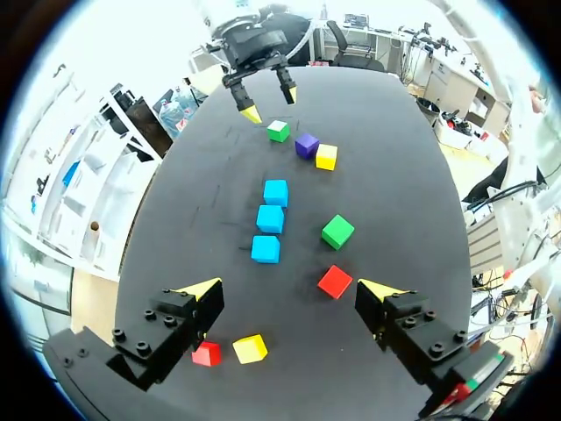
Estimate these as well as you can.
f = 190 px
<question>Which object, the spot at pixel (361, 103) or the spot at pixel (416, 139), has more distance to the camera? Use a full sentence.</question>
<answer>Given the spot at pixel (361, 103) and the spot at pixel (416, 139), the farther one from the lens is the spot at pixel (361, 103).</answer>
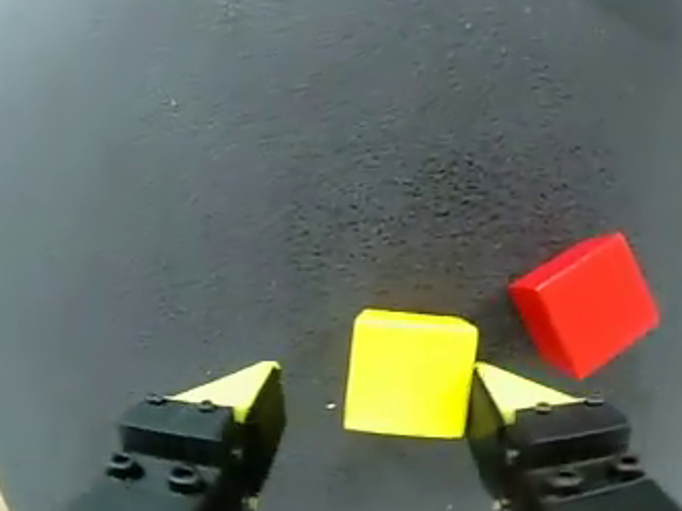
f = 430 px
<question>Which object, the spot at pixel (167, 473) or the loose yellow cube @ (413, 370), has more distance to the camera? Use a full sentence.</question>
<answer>Given the spot at pixel (167, 473) and the loose yellow cube @ (413, 370), the farther one from the lens is the loose yellow cube @ (413, 370).</answer>
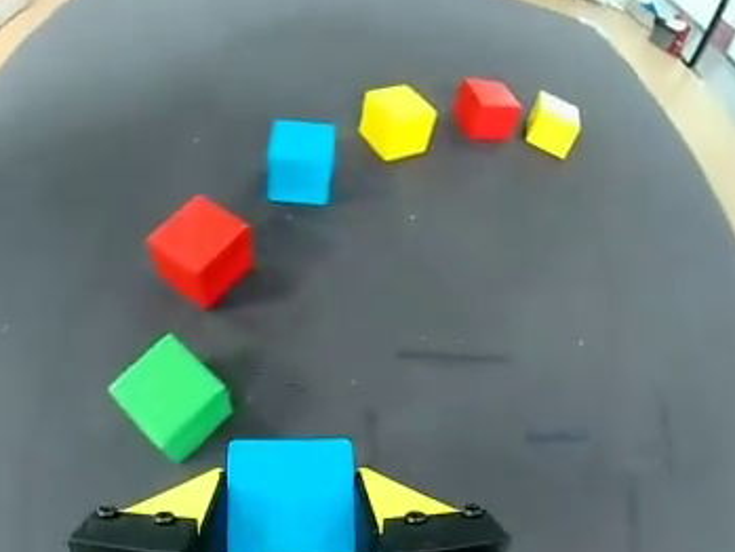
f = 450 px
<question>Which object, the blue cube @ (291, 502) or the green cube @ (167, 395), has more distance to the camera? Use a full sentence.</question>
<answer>Given the blue cube @ (291, 502) and the green cube @ (167, 395), the farther one from the lens is the green cube.</answer>
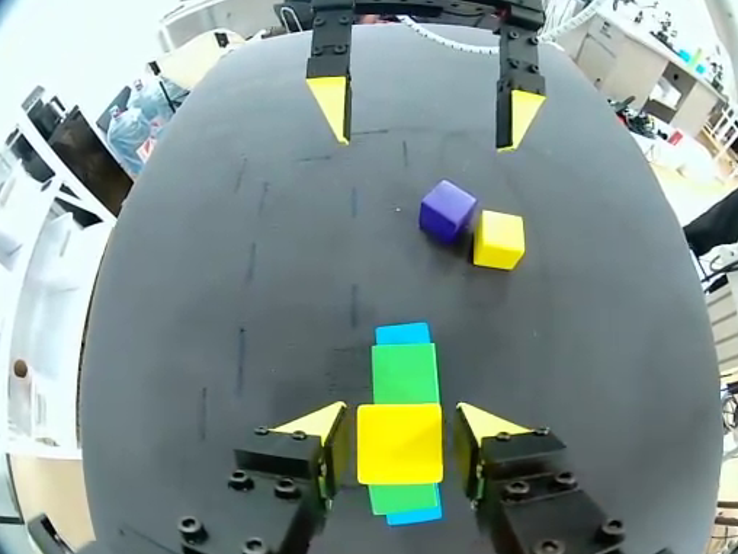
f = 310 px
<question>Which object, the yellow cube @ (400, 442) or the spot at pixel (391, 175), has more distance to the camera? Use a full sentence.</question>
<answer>Given the yellow cube @ (400, 442) and the spot at pixel (391, 175), the farther one from the lens is the spot at pixel (391, 175).</answer>
